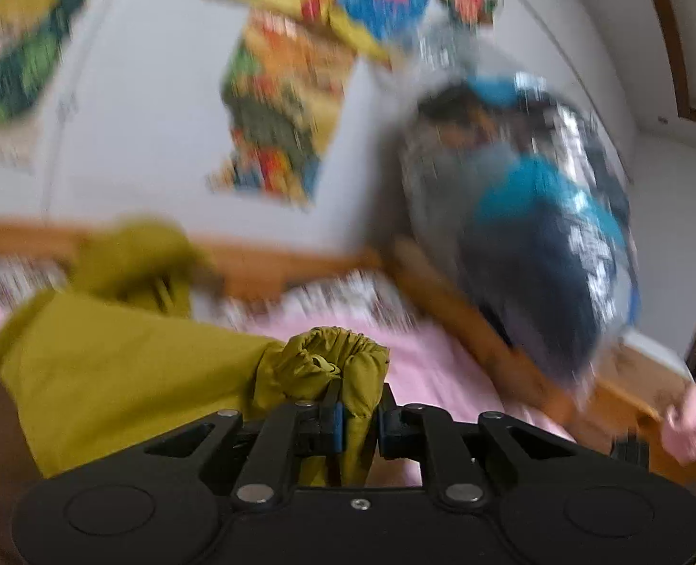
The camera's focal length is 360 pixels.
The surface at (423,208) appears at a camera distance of 25.2 inches.
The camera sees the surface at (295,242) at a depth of 31.7 inches.
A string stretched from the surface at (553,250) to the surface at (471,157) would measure 8.6 inches.
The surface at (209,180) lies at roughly 25.3 inches from the camera.
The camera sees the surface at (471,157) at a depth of 22.6 inches.
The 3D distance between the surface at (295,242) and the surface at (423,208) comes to 12.1 inches.
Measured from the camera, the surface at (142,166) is 21.9 inches away.
